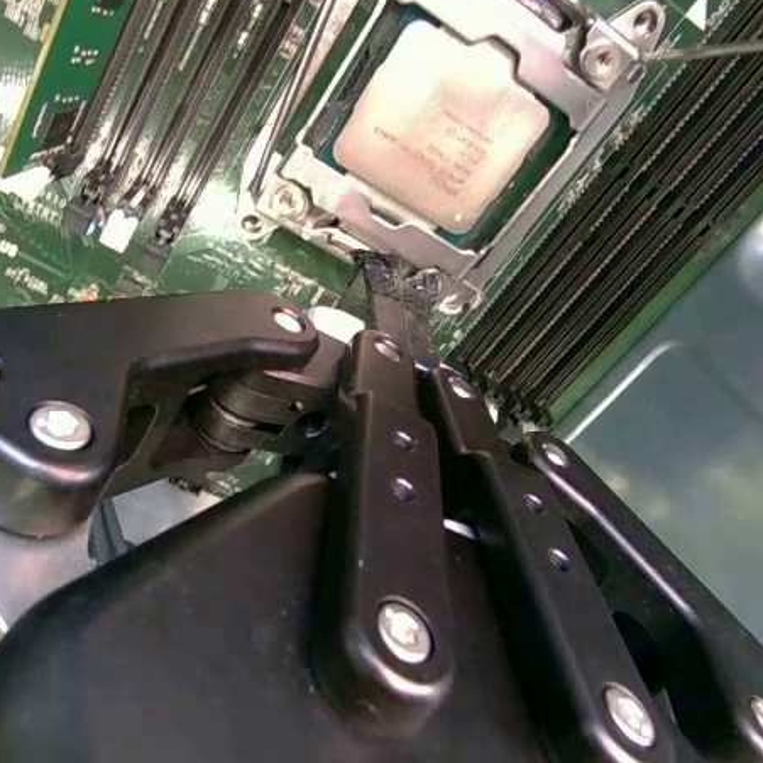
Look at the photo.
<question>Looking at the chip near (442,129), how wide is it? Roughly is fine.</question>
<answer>Edge to edge, the chip near (442,129) spans 4 centimeters.</answer>
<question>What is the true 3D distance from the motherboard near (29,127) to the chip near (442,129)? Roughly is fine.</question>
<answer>The distance of the motherboard near (29,127) from the chip near (442,129) is about 9 centimeters.</answer>
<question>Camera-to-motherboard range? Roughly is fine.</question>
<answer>Measured from the camera, the motherboard is 14 centimeters away.</answer>
